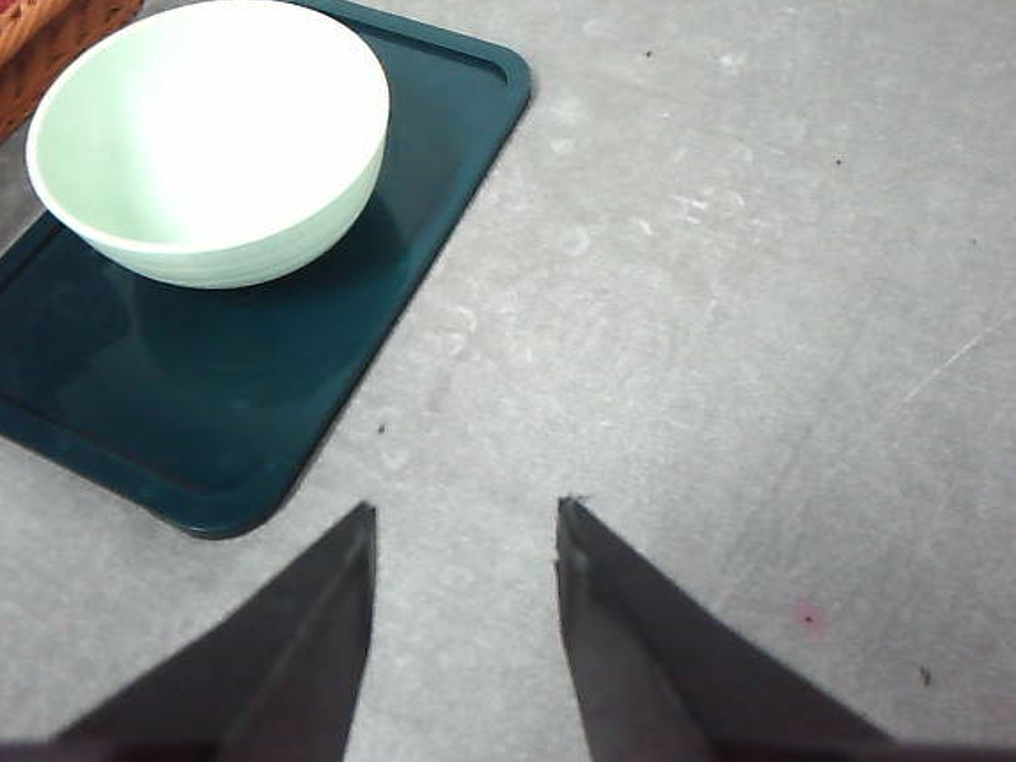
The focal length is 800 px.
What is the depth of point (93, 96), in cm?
32.1
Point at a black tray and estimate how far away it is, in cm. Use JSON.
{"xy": [110, 392], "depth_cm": 30.6}
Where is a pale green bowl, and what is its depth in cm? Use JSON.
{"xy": [210, 133], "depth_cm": 35.2}
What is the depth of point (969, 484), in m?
0.283
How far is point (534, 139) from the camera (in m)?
0.376
